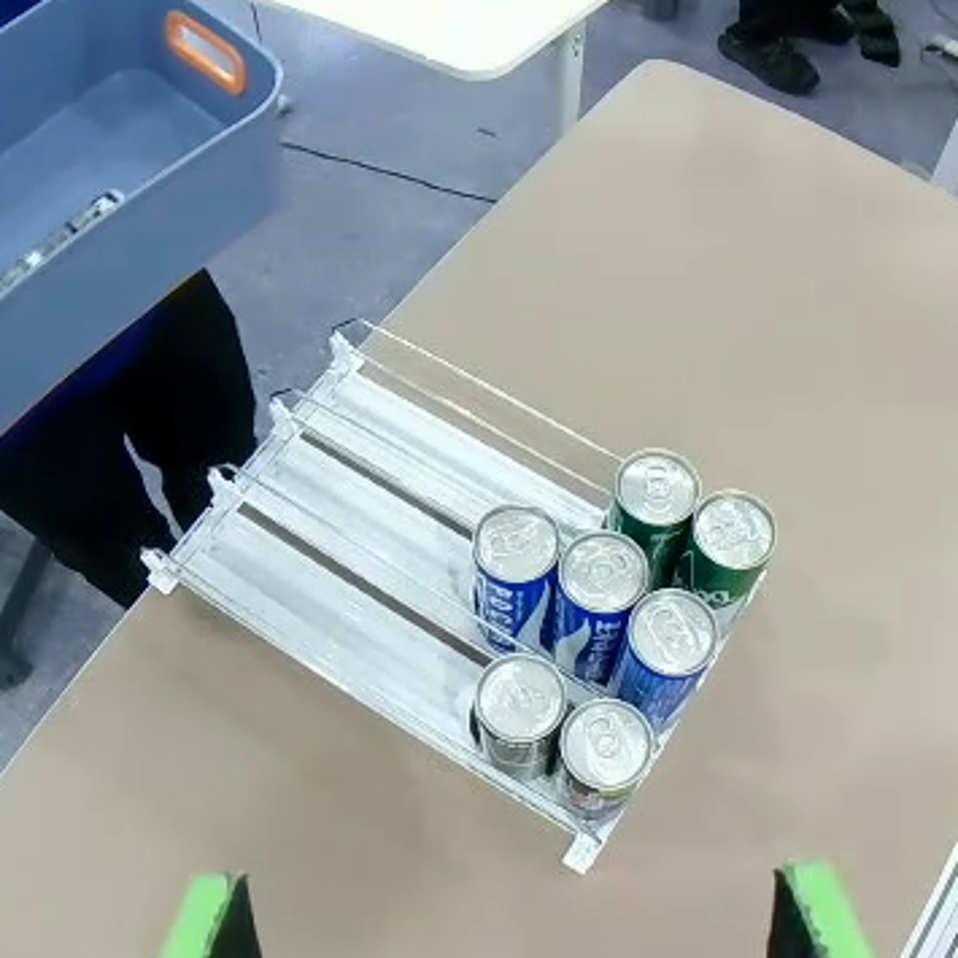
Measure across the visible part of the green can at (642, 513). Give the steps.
Real size ≈ 4.8 cm
Edge pixels: (613, 504), (690, 528)
Size in the image = √((690 − 613)² + (528 − 504)²) = 81 px
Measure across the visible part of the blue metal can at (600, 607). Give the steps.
Real size ≈ 4.2 cm
Edge pixels: (558, 593), (629, 617)
Size in the image = √((629 − 558)² + (617 − 593)²) = 75 px
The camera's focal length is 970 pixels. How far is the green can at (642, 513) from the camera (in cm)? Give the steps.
Distance = focal length × real size ÷ size in the image = 970 × 4.8 ÷ 81 = 57.5 cm
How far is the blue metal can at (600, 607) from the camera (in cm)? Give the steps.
Distance = focal length × real size ÷ size in the image = 970 × 4.2 ÷ 75 = 54.3 cm
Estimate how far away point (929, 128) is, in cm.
222.6
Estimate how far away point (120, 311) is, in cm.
53.6
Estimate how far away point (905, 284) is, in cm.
81.9
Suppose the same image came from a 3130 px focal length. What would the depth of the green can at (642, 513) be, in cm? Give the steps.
Distance = focal length × real size ÷ size in the image = 3130 × 4.8 ÷ 81 = 185.5 cm
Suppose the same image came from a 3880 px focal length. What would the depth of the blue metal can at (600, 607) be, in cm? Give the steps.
Distance = focal length × real size ÷ size in the image = 3880 × 4.2 ÷ 75 = 217.3 cm
